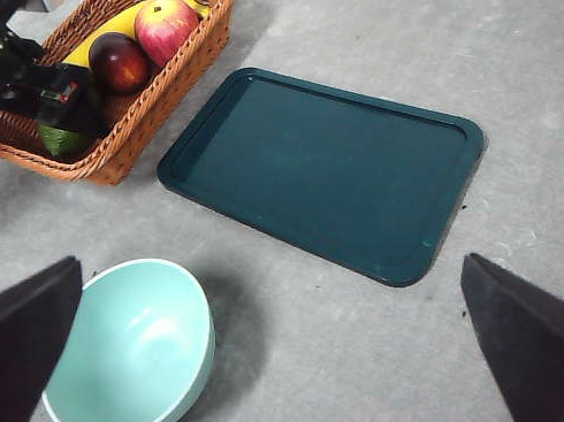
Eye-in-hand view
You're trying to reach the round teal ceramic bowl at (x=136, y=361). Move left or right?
left

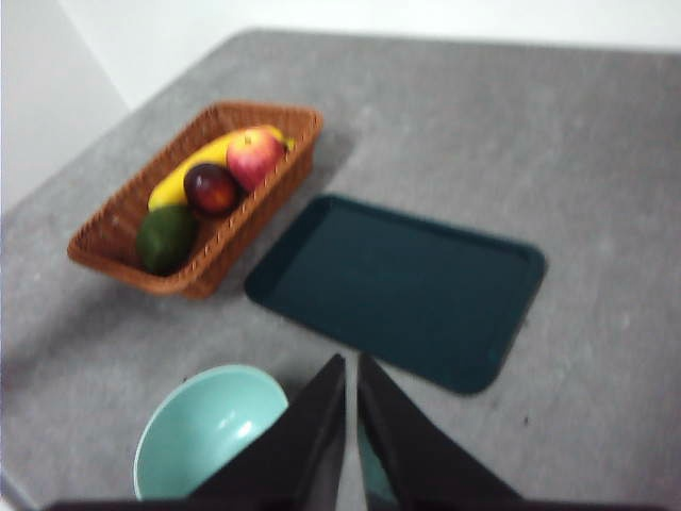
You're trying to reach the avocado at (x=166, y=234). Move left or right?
left

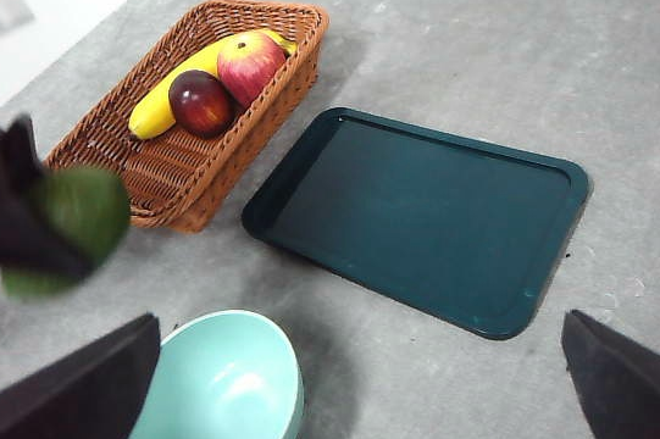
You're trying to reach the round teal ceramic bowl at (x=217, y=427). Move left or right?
left

